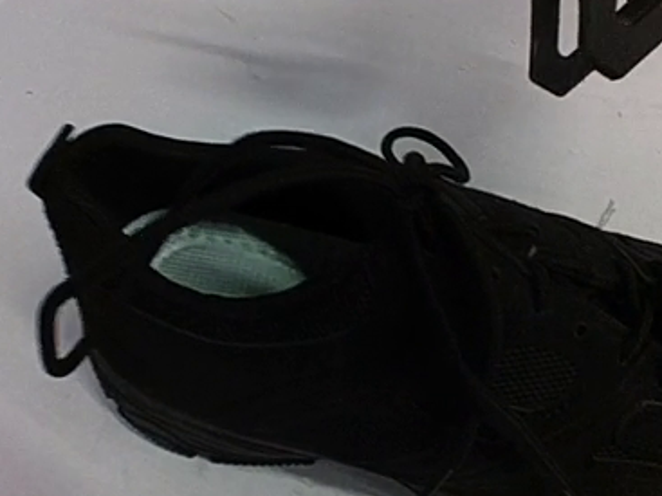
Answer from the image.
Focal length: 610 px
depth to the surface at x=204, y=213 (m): 0.17
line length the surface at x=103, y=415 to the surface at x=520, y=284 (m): 0.18
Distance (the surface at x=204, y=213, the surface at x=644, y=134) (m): 0.24
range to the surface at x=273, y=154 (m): 0.18
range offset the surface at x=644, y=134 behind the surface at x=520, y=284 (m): 0.14
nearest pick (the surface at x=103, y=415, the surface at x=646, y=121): surface at x=103, y=415
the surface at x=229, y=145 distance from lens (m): 0.18
